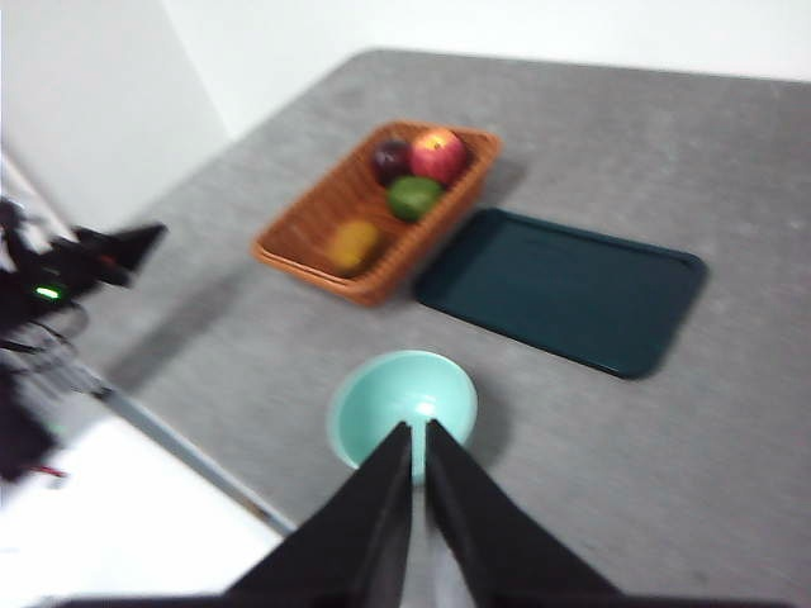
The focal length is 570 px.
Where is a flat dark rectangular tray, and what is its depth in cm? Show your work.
Position in the image: (561, 289)
Edge pixels: (448, 242), (681, 325)
Size in pixels = sqrt((681 - 448)**2 + (325 - 242)**2) = 247 px
True size ~ 26.7 cm
Distance from the camera = focal length * true size / size in pixels = 570 * 26.7 / 247 = 61.6 cm
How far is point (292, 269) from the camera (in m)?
0.622
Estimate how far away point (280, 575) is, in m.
0.070
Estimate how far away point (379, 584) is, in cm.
8.2
